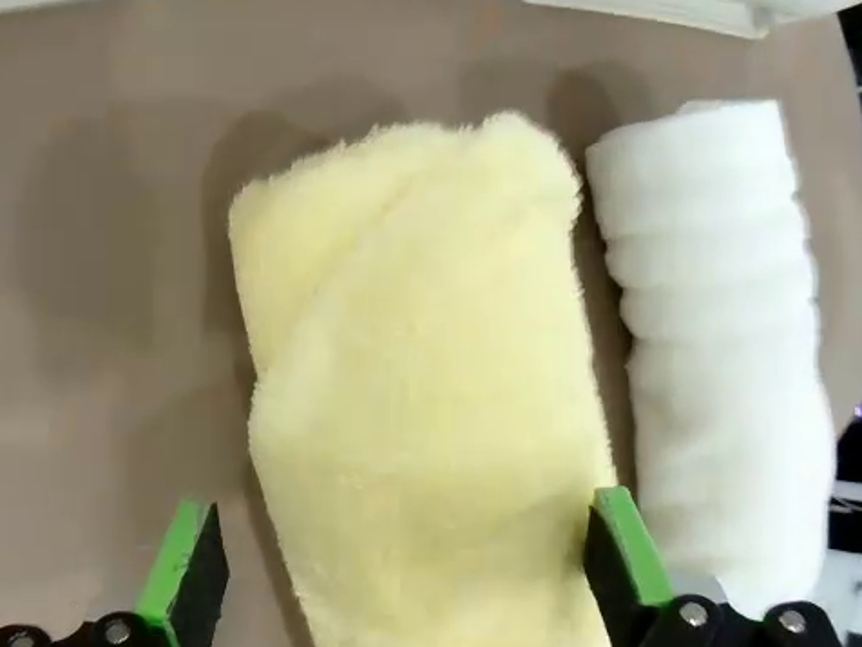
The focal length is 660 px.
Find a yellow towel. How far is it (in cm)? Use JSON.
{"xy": [415, 337], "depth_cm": 12.6}
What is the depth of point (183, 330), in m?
0.163
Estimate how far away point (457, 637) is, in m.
0.132
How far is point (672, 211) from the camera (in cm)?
20.5
